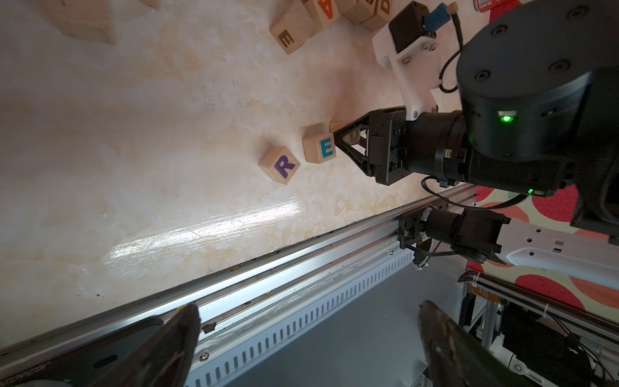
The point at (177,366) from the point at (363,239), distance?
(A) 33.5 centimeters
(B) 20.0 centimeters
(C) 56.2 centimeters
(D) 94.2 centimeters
A
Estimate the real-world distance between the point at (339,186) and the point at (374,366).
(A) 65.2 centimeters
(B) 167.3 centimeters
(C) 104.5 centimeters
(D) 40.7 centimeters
D
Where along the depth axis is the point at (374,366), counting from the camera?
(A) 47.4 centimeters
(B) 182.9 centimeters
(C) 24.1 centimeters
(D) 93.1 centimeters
A
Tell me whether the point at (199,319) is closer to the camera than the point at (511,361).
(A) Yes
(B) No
A
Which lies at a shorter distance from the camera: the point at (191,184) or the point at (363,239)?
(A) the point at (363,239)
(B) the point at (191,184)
B
